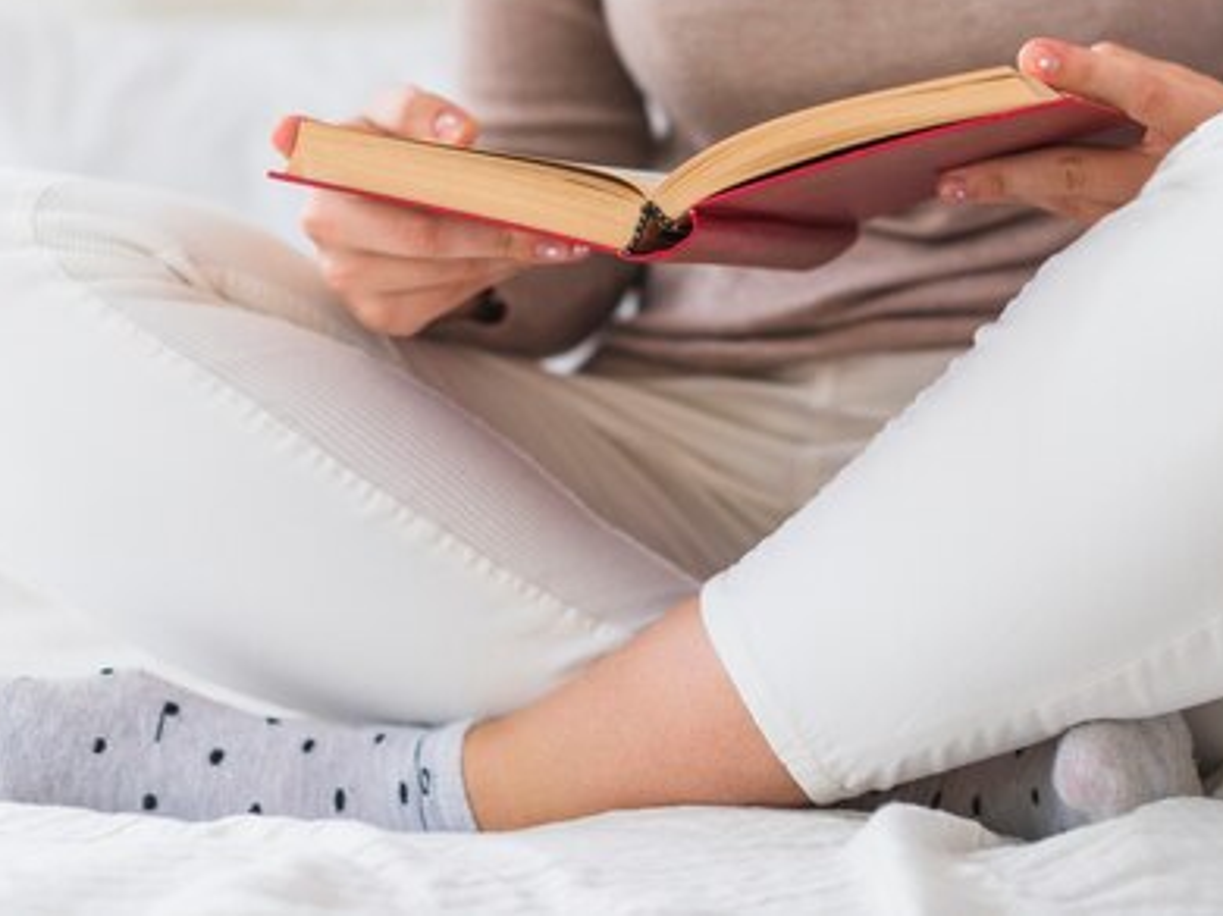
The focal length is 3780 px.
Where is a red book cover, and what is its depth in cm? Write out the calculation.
Location: (854, 186)
Endpoints: (271, 174), (1143, 130)
Apparent span = √((1143 − 271)² + (174 − 130)²) = 873 px
True span ≈ 28.4 cm
Depth = focal length × true span ÷ apparent span = 3780 × 28.4 ÷ 873 = 123.0 cm
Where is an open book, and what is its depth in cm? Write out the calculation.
Location: (725, 180)
Endpoints: (274, 174), (1139, 136)
Apparent span = √((1139 − 274)² + (174 − 136)²) = 866 px
True span ≈ 26.9 cm
Depth = focal length × true span ÷ apparent span = 3780 × 26.9 ÷ 866 = 117.4 cm
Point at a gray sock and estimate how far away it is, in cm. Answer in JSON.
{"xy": [183, 754], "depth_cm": 128.2}
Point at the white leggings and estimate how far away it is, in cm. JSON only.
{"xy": [942, 522], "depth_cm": 117.9}
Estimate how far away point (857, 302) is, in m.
1.481
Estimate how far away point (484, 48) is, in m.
1.541
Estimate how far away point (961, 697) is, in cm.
119.4
